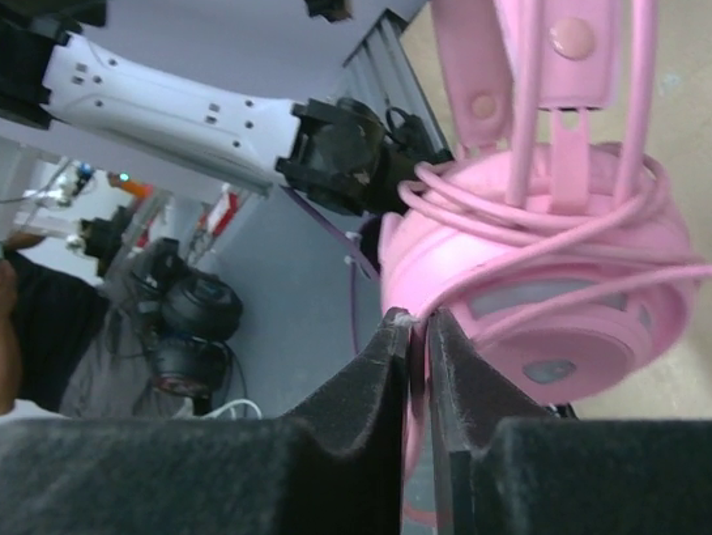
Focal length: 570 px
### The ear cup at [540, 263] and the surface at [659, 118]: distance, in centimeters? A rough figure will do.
approx 29 cm

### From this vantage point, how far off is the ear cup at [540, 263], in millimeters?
154 mm or so.

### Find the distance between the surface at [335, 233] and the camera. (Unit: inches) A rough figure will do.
The depth is 26 in.

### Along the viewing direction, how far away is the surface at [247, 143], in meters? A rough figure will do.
0.46 m from the camera.

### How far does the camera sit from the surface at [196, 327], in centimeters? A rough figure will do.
That's 78 cm.

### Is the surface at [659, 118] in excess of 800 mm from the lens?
No.

